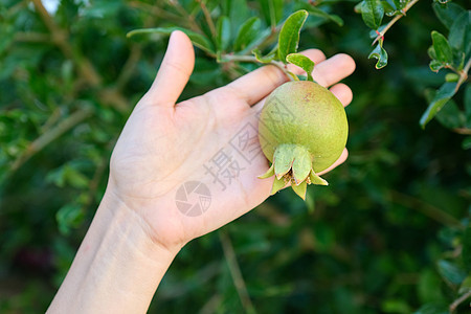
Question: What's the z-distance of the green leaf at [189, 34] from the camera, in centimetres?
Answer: It's 49.6 cm away.

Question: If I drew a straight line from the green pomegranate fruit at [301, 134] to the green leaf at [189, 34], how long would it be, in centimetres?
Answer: approx 12.4 cm

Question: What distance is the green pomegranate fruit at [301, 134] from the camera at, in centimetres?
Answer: Maybe 44.0 cm.

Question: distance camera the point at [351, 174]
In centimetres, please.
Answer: 63.1 cm.

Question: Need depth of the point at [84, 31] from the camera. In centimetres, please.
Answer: 69.2 cm from the camera.

